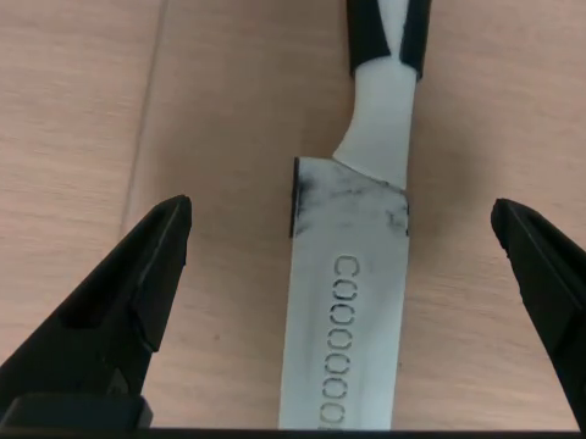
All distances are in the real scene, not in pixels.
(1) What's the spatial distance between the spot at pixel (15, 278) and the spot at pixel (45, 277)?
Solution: It's about 1.3 centimetres.
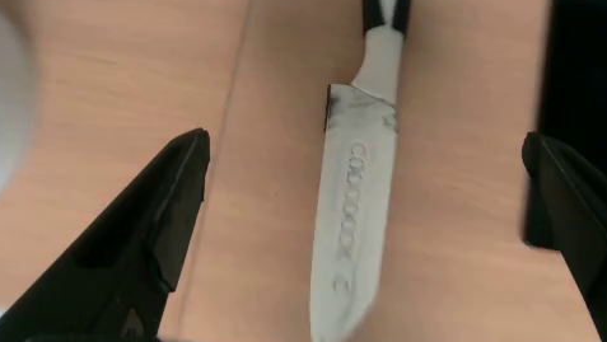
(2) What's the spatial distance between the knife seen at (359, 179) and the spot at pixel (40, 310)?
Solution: It's about 21.4 centimetres.
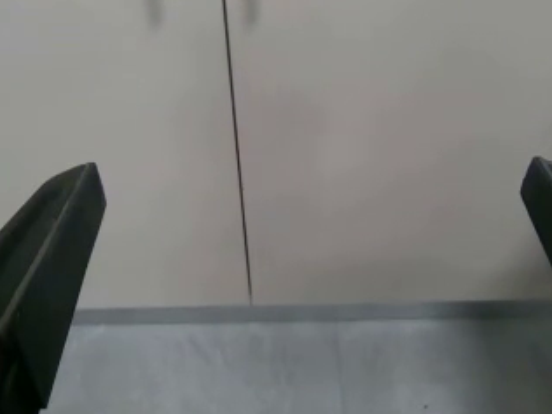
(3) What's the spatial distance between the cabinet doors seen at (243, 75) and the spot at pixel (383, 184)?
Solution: It's about 21.0 centimetres.
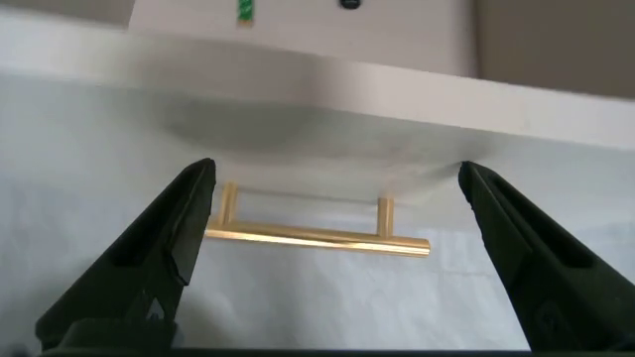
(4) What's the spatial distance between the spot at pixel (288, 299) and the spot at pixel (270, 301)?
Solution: It's about 2.4 centimetres.
